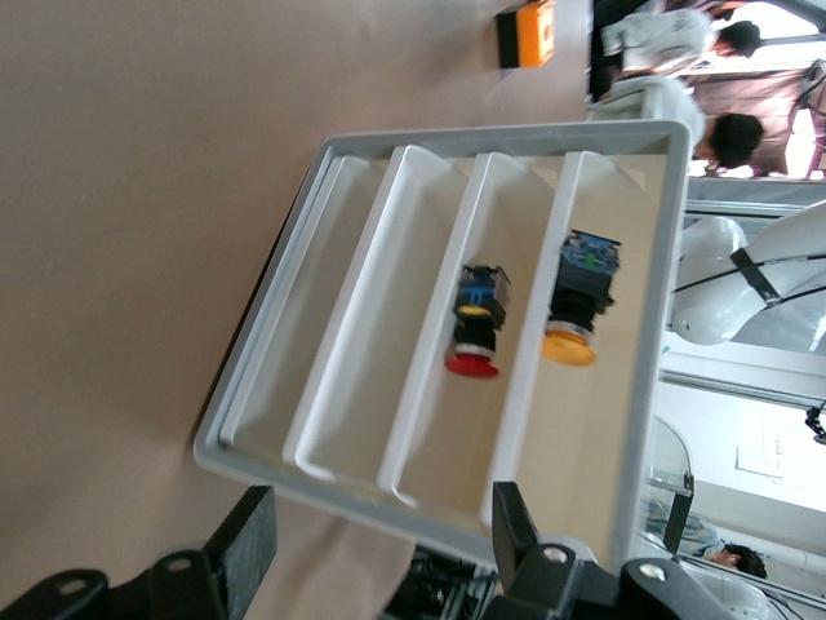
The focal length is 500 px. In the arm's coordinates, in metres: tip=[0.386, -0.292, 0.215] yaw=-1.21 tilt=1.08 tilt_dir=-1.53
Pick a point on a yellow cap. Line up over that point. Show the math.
Yellow cap: at (565, 348)
Spot straight below the gripper: (38, 366)
Offset right in the picture ≈ 0.172 m
Offset up in the picture ≈ -0.011 m, ignoring height (the point only appears above the landing spot because of the viewpoint)
Picture right, in the arm's axes = (cos(yaw), sin(yaw)) = (cos(-1.21), sin(-1.21)) = (0.353, -0.936)
Picture up, in the arm's axes = (-sin(yaw), cos(yaw)) = (0.936, 0.353)
Move = offset right × picture right + offset up × picture up = 0.172 × (0.353, -0.936) + (-0.011) × (0.936, 0.353) = (0.050, -0.165) m
New position = tip + move = (0.386, -0.292) + (0.050, -0.165) = (0.436, -0.457) m
Distance to move = √(0.050² + (-0.165)²) = 0.172 m
Lined up before moving (within 0.02 m)? 0.172 ≥ 0.02, so no
